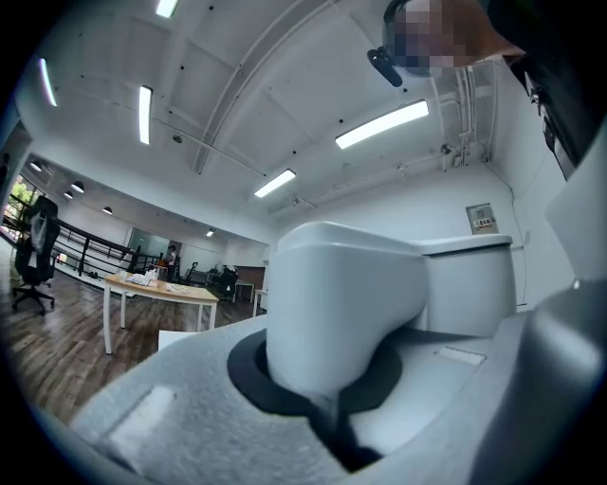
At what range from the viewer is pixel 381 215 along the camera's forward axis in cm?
238.4

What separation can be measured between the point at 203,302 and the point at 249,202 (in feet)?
10.885

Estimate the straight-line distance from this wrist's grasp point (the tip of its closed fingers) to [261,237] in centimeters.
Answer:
419.6

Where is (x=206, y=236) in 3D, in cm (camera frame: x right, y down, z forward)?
(-341.1, -11.5, 429.5)

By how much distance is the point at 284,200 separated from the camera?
3779 millimetres

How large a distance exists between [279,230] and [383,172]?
3.196 metres

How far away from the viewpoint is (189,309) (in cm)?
243.3

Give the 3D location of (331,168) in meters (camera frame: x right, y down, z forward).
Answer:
(0.475, -1.379, 2.565)

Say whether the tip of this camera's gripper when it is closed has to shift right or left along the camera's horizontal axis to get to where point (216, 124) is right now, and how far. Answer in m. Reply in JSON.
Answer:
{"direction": "left", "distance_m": 1.535}

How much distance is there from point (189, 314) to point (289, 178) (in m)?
3.219

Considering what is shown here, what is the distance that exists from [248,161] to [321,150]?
5.051 feet

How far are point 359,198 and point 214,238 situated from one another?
15.259ft

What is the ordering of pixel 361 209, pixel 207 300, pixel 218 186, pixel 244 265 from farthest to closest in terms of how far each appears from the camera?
pixel 244 265
pixel 218 186
pixel 361 209
pixel 207 300

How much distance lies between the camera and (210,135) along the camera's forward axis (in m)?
2.000

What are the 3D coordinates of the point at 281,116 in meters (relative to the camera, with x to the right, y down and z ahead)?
(-0.383, -1.862, 1.740)

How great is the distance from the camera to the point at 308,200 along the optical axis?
3.351 m

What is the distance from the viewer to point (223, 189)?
133.09 inches

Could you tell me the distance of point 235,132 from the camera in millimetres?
2009

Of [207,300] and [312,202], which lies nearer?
[207,300]

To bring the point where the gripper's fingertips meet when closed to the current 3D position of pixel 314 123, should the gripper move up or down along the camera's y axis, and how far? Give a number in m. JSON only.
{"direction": "up", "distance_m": 1.816}

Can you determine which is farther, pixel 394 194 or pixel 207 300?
pixel 394 194

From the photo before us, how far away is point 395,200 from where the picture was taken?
2.257 metres

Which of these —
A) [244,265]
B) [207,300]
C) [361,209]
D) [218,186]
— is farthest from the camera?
[244,265]

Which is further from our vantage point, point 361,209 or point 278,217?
point 278,217

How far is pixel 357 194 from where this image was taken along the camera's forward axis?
284.3 centimetres

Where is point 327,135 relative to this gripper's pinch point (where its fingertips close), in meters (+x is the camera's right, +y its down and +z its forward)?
(0.323, -1.699, 1.856)

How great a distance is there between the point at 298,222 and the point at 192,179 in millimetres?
2961
